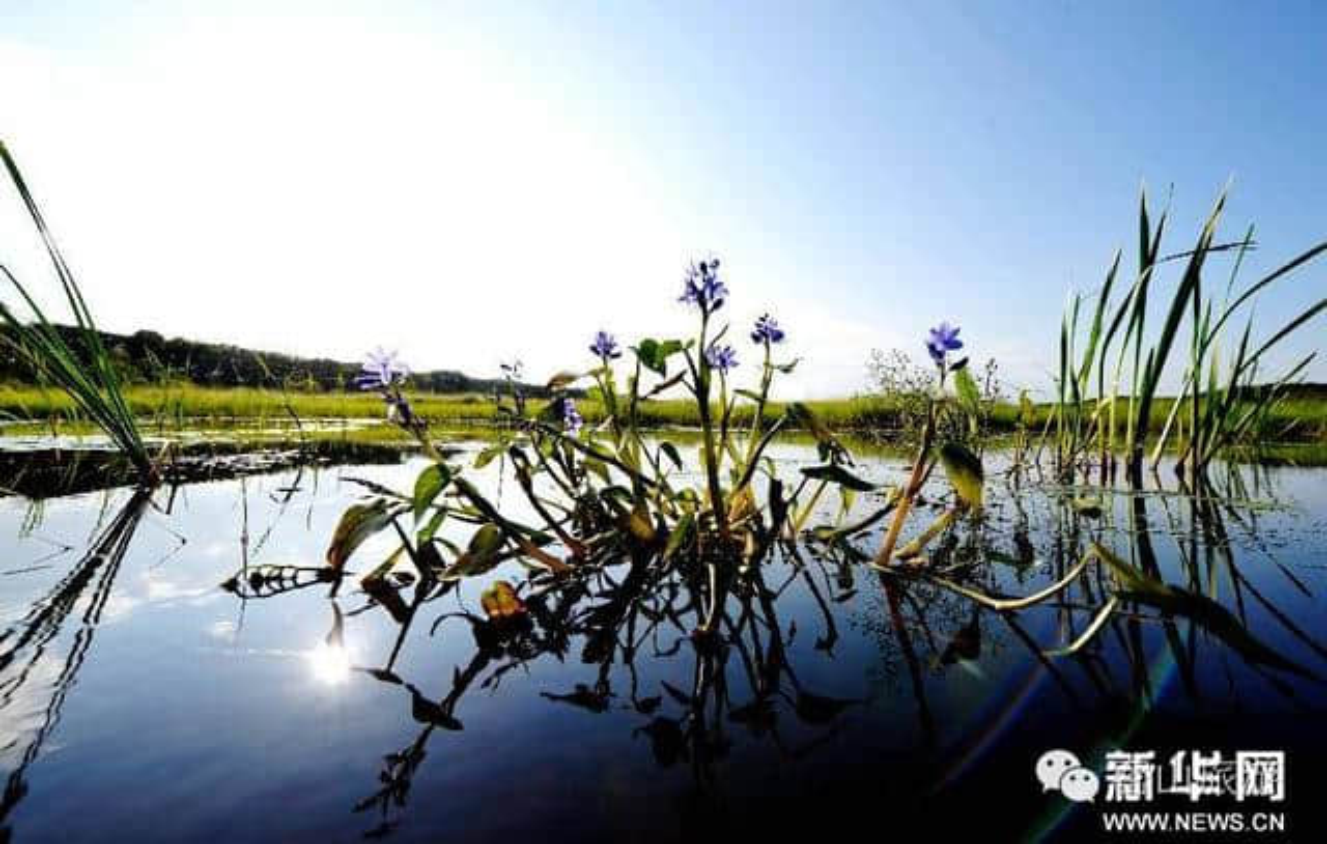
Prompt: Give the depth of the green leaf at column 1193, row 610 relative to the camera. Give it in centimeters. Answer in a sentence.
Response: The camera is separated from the green leaf at column 1193, row 610 by 48.4 cm.

